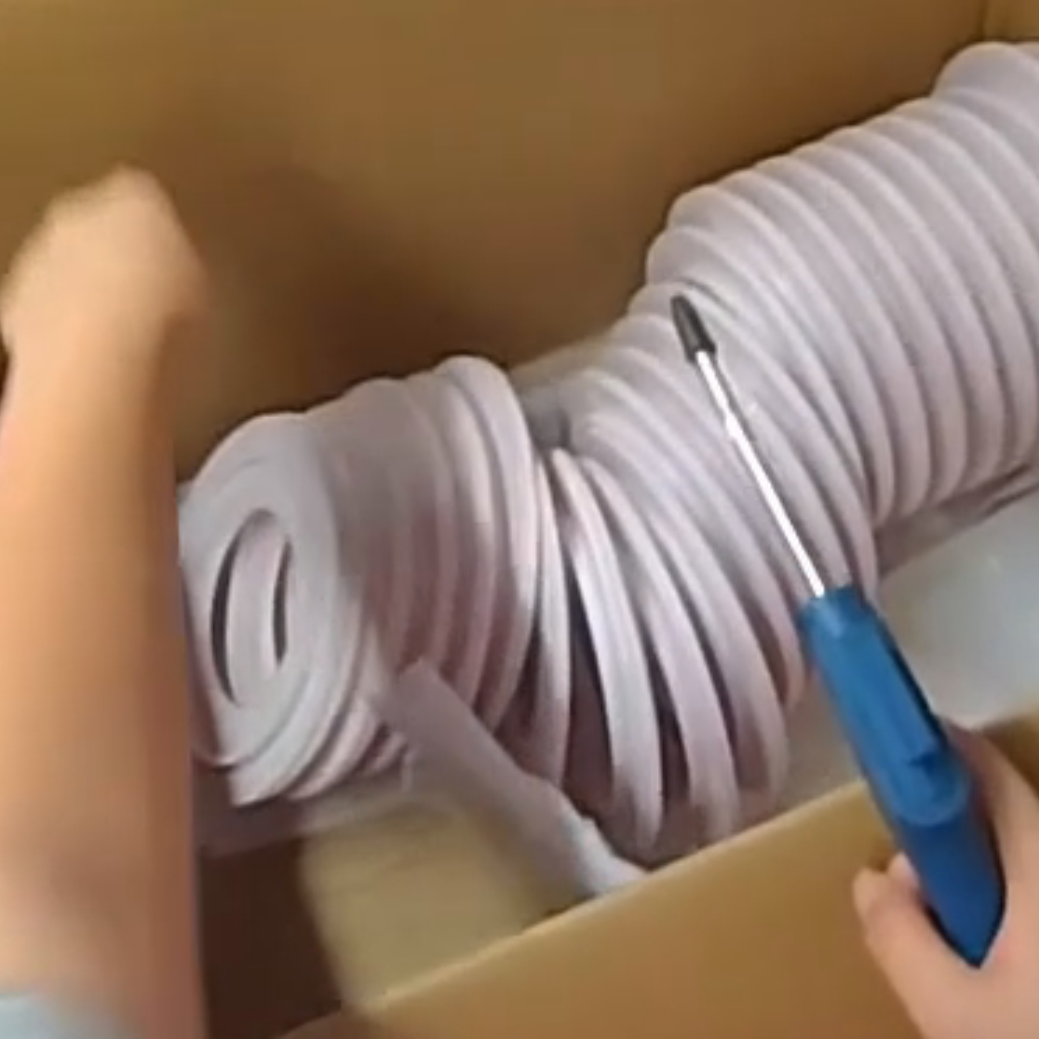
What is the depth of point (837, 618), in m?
0.44
